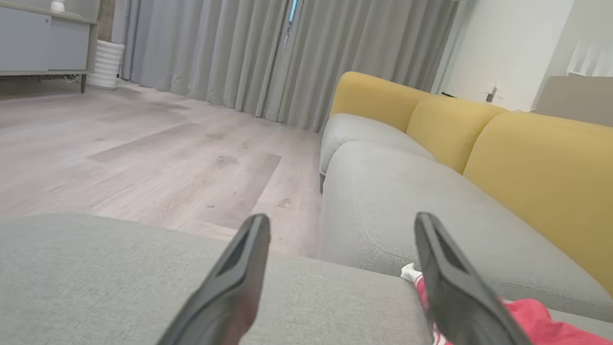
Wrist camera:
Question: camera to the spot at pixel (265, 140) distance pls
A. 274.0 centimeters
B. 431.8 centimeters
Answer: A. 274.0 centimeters

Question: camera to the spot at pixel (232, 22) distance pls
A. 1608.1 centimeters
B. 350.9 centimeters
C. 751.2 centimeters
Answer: B. 350.9 centimeters

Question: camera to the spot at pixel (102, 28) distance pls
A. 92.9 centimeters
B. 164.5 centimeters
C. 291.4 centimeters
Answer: C. 291.4 centimeters

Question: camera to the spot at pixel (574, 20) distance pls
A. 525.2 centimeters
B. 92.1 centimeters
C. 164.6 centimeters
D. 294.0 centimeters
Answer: C. 164.6 centimeters

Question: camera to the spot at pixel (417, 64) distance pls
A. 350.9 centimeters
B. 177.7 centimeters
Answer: A. 350.9 centimeters

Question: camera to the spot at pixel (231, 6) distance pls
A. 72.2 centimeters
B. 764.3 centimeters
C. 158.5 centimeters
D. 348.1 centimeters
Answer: D. 348.1 centimeters

